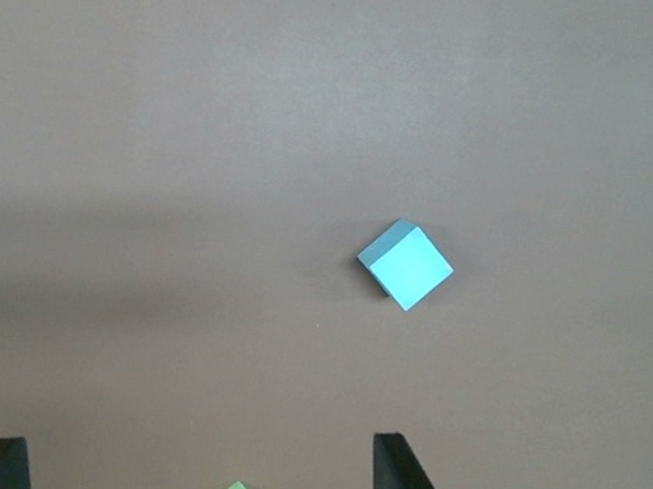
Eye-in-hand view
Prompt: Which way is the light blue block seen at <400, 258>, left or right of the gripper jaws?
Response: right

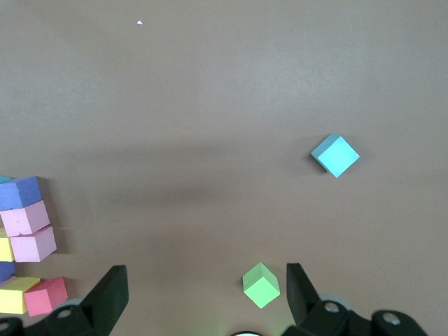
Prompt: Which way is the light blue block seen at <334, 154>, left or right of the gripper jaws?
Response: right

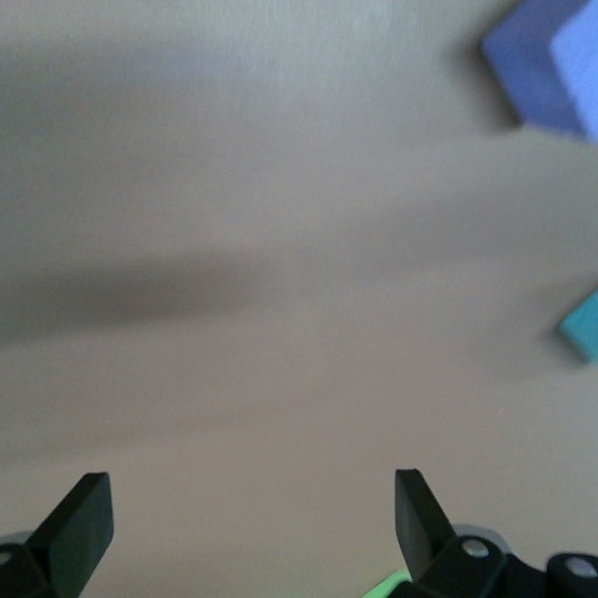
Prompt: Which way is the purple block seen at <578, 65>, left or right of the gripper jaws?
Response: right

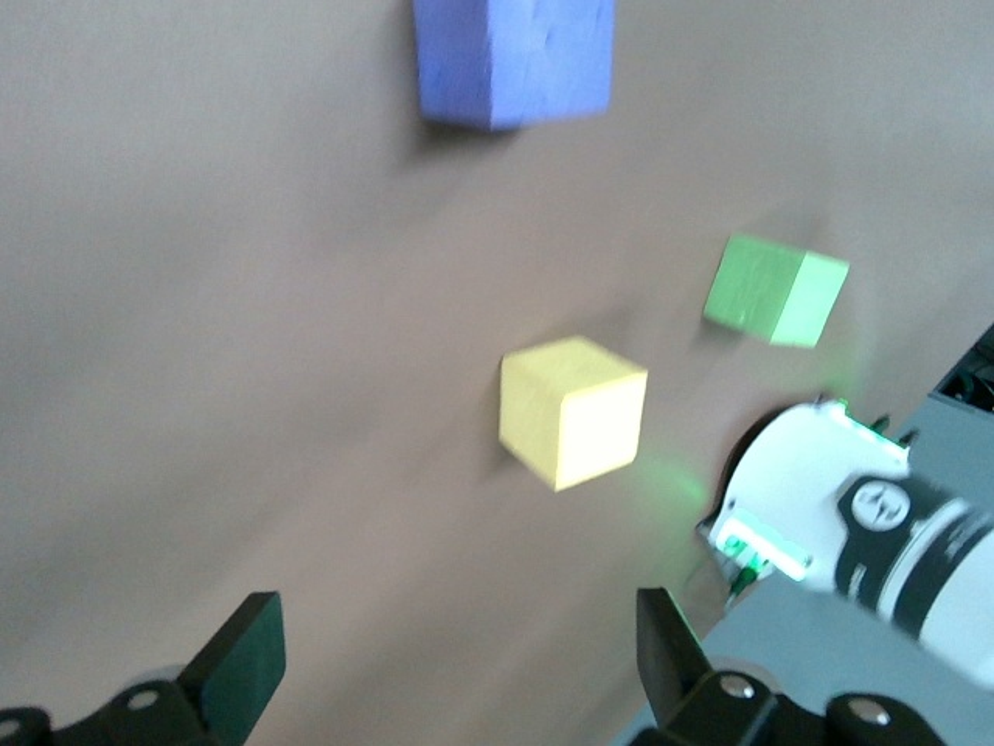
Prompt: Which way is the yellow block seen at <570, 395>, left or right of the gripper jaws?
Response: right

